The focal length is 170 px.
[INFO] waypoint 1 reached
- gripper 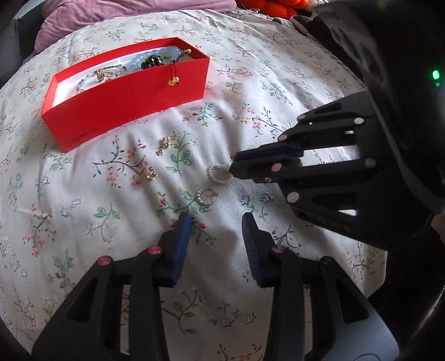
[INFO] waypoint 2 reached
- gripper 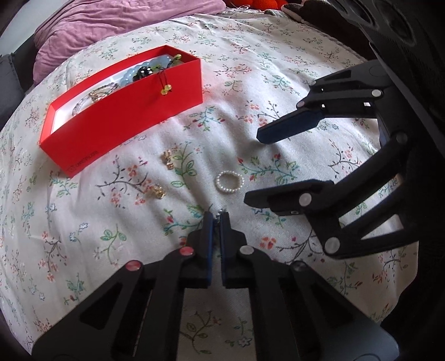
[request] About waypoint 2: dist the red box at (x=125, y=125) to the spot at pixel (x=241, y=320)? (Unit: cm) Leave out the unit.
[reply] 18.9
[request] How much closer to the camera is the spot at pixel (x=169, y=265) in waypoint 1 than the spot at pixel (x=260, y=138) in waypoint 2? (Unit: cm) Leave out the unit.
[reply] 7.3
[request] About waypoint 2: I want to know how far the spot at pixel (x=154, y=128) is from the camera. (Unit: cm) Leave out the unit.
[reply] 16.4
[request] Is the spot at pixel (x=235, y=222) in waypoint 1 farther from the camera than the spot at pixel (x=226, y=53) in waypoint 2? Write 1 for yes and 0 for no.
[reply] 0
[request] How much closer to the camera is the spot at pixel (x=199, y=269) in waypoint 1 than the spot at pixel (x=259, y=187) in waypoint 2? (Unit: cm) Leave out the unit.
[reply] 2.5
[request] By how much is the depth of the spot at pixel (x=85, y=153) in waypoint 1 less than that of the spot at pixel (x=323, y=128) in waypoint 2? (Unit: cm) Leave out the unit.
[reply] 2.6
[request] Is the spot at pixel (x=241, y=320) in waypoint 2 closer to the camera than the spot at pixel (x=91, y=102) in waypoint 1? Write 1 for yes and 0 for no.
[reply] 1
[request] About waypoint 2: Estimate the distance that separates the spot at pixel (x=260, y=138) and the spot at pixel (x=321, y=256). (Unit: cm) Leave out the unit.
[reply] 10.9
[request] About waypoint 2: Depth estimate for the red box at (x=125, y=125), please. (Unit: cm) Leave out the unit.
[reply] 14.6
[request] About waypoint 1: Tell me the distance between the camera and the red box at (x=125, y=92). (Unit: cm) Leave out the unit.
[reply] 13.0
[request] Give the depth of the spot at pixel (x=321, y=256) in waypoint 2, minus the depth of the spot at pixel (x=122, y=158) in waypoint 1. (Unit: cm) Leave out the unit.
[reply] -4.2
